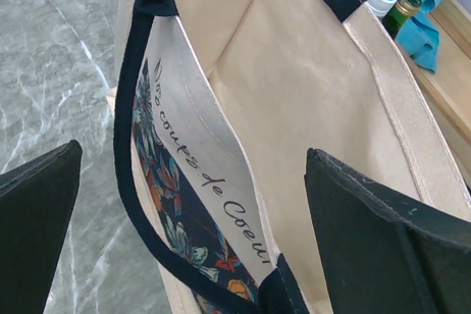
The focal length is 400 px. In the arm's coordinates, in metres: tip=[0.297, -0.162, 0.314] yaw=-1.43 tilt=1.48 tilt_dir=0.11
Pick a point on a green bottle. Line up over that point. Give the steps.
Green bottle: at (407, 7)
Going straight down, the gripper lands at: (116, 288)
Gap right in the image: about 0.271 m
Gap up in the image: about 0.284 m
Image right, in the arm's axes = (cos(yaw), sin(yaw)) = (cos(-1.43), sin(-1.43)) = (0.140, -0.990)
Image up, in the arm's axes = (-sin(yaw), cos(yaw)) = (0.990, 0.140)
Move = gap right * image right + gap up * image up = 0.271 * (0.140, -0.990) + 0.284 * (0.990, 0.140) = (0.319, -0.229) m
Goal = tip + move = (0.297, -0.162) + (0.319, -0.229) = (0.616, -0.391) m
Distance to move = sqrt(0.319^2 + (-0.229)^2) = 0.393 m
Lined up already (within 0.02 m)? 0.393 >= 0.02, so no
